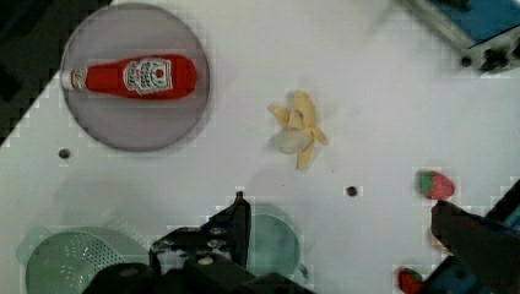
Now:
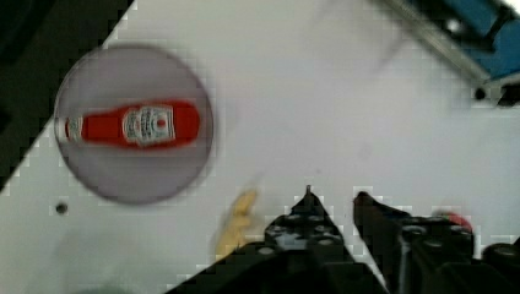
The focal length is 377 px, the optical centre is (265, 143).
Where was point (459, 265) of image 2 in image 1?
on the gripper
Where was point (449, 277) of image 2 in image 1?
on the gripper
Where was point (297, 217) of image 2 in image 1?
on the gripper
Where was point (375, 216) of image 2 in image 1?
on the gripper
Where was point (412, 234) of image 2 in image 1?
on the gripper
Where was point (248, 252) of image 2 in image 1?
on the gripper
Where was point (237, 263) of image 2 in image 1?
on the gripper
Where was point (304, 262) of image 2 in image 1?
on the gripper
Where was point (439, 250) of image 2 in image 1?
on the gripper
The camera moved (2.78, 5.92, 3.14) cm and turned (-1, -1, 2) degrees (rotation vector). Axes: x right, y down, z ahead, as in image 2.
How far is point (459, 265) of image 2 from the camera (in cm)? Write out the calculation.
In image 1: it moves with the camera, so can't triangulate
Depth ≈ 9.5 cm
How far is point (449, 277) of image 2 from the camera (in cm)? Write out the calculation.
In image 1: it moves with the camera, so can't triangulate
Depth ≈ 9.7 cm
